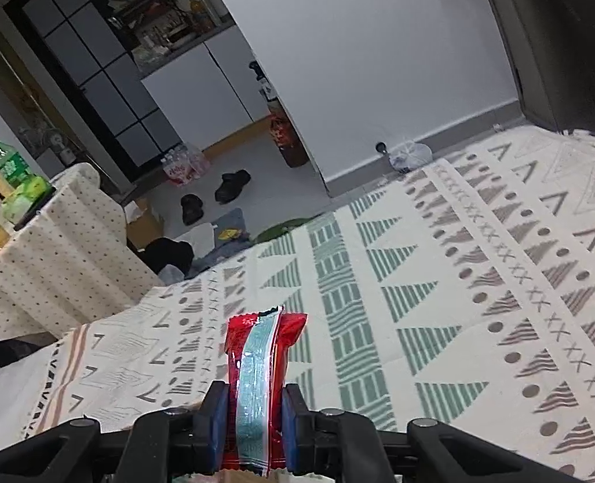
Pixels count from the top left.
- depth from camera for point 66,77
Use m.
- 2.88 metres
- If you stretched a string from point 453,244 straight to point 201,175, how long would it be (m)?
- 2.29 metres
- Identify whichever of point 172,419 and point 59,105 lies farther from the camera.
- Point 59,105
- From the camera's point of view, which is nearer: point 453,244 or point 43,204?
- Point 453,244
- Camera distance of point 201,175 (m)?
- 2.65 metres
- Give me the depth of point 501,20. Use m.
- 1.35 metres
